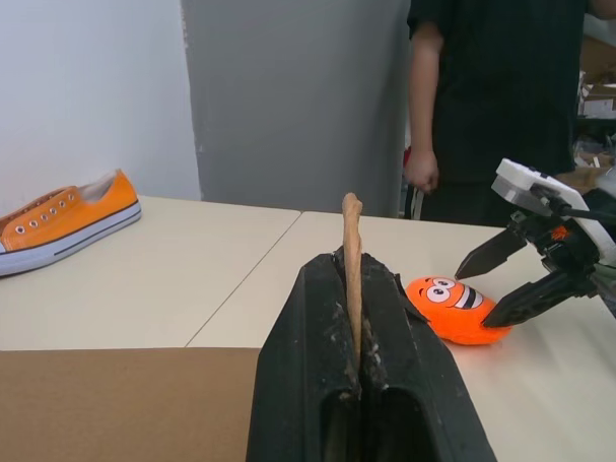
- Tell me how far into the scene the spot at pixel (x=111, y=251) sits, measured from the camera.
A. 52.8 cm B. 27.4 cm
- A
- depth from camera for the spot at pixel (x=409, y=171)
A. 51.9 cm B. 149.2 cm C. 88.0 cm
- C
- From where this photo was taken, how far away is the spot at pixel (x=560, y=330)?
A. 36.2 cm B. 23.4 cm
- A
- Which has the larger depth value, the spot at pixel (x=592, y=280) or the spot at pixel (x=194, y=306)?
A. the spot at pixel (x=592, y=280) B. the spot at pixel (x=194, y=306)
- B
